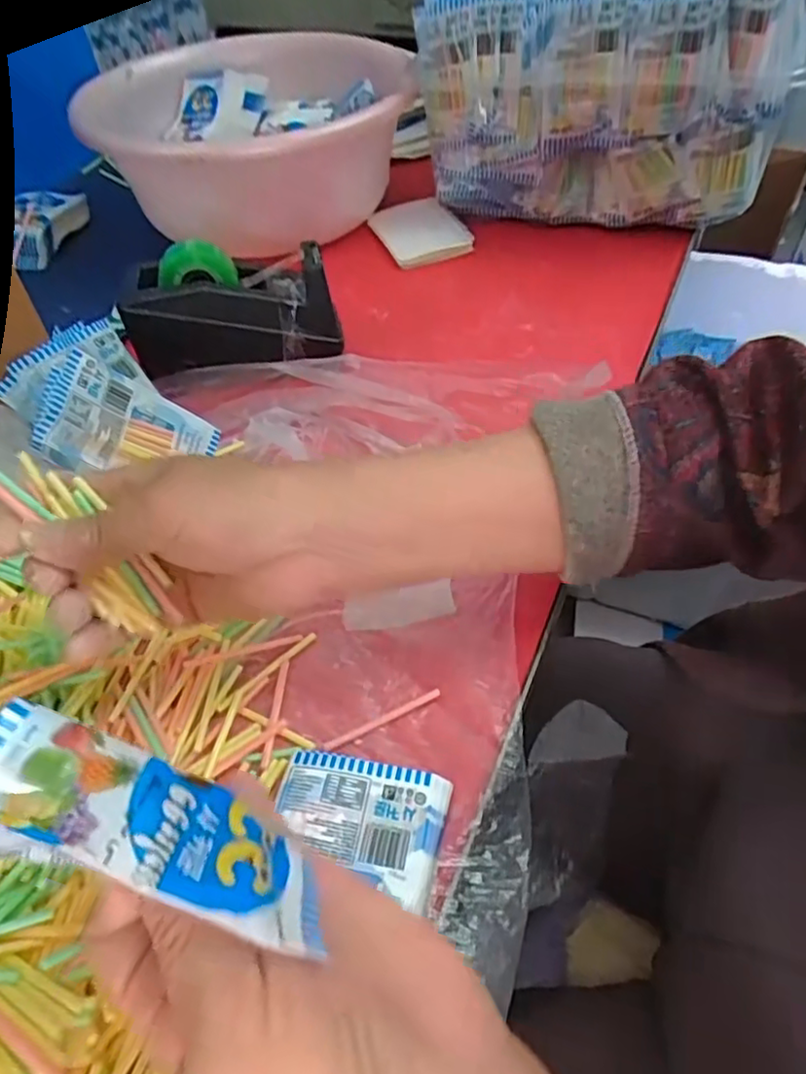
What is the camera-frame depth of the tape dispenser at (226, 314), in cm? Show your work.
Edge pixels: (132, 347), (330, 292)
Physical size parallel to the image plane ≈ 14.9 cm
Size in pixels = √((330 - 132)² + (347 - 292)²) = 205 px
Focal length ≈ 640 px
Distance = focal length × physical size / size in pixels = 640 × 14.9 / 205 = 46.5 cm
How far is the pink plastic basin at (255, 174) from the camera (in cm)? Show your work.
Edge pixels: (67, 117), (418, 94)
Physical size parallel to the image plane ≈ 35.4 cm
Size in pixels = √((418 - 67)² + (117 - 94)²) = 352 px
Distance = focal length × physical size / size in pixels = 640 × 35.4 / 352 = 64.4 cm
